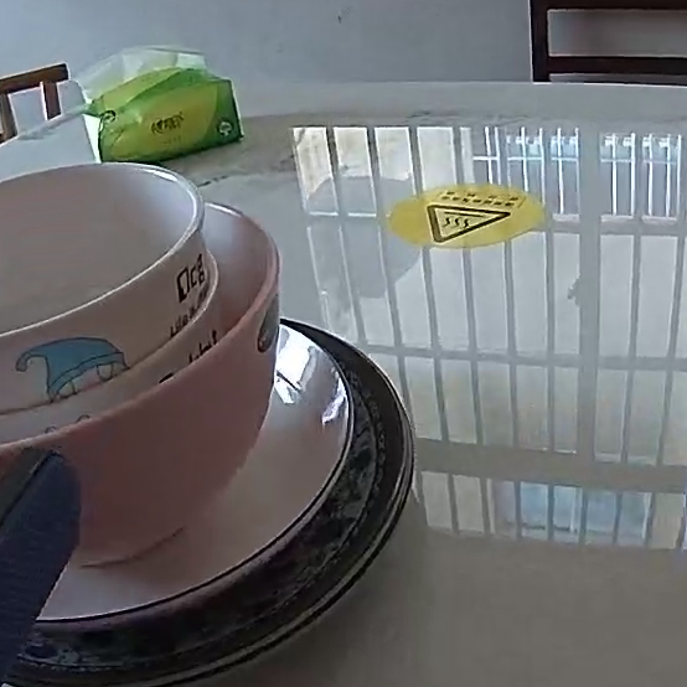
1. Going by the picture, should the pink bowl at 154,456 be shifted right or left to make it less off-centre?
Right.
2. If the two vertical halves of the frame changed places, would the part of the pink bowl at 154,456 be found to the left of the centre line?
No.
